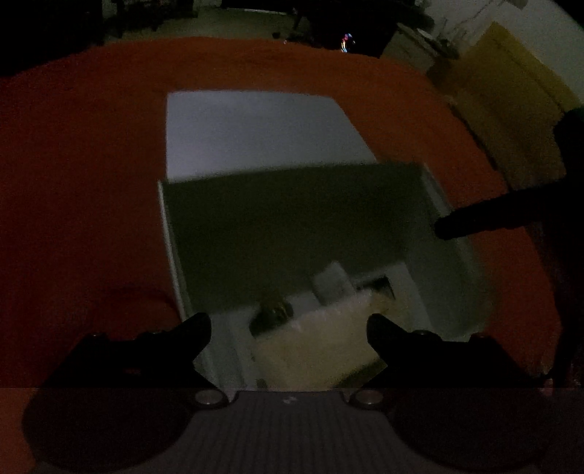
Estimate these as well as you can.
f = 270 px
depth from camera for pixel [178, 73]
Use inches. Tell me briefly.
Looking through the camera, pixel [178, 73] is about 18.5 inches away.
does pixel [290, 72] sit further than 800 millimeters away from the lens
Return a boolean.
False
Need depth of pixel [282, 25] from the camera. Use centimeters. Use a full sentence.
From where the picture was taken, pixel [282, 25] is about 194.7 centimeters away.
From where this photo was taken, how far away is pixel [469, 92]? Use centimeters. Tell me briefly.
Pixel [469, 92] has a depth from the camera of 84.2 centimeters.
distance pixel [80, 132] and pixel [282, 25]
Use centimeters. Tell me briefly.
Straight-line distance, pixel [80, 132] to pixel [282, 25]: 254.5 centimeters.
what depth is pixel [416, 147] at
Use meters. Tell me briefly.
The depth of pixel [416, 147] is 0.583 meters.
